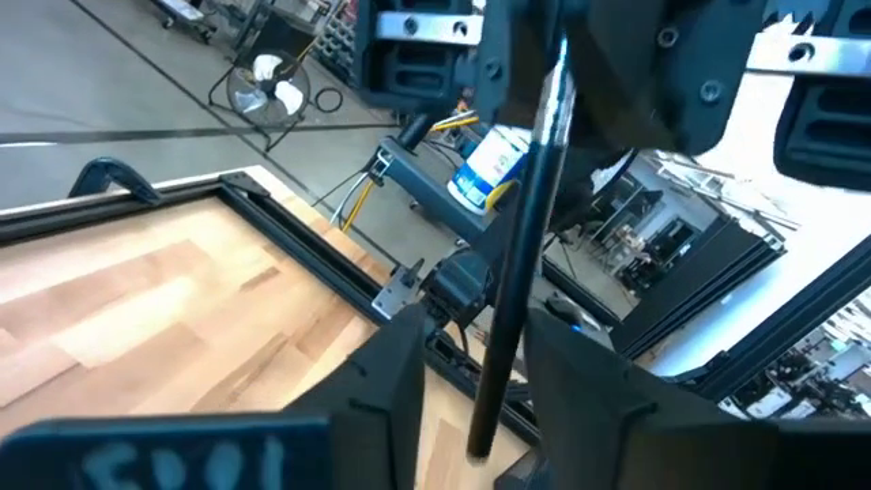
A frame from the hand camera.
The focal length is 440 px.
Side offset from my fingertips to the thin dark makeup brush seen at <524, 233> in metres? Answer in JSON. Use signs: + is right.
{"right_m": 0.008}
